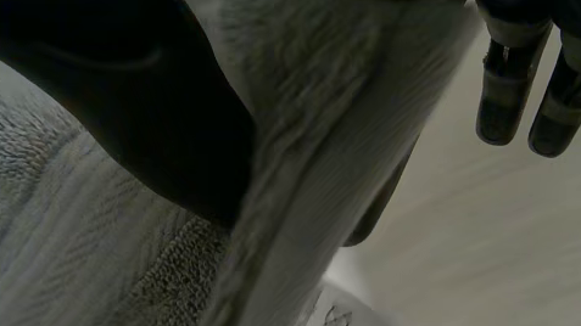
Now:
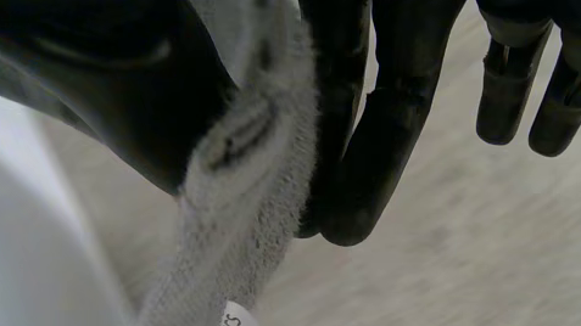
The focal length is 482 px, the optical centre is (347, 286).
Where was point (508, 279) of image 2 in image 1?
out of view
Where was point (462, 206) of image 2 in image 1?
out of view
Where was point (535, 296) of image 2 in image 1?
out of view
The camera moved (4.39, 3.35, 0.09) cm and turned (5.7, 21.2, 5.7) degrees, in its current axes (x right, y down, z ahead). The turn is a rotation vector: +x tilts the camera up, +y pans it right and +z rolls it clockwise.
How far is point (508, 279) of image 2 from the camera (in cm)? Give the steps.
Same point in image 1: out of view, so can't triangulate
Estimated depth ≈ 56.2 cm
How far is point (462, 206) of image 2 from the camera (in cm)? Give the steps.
Same point in image 1: out of view, so can't triangulate
Estimated depth ≈ 59.0 cm
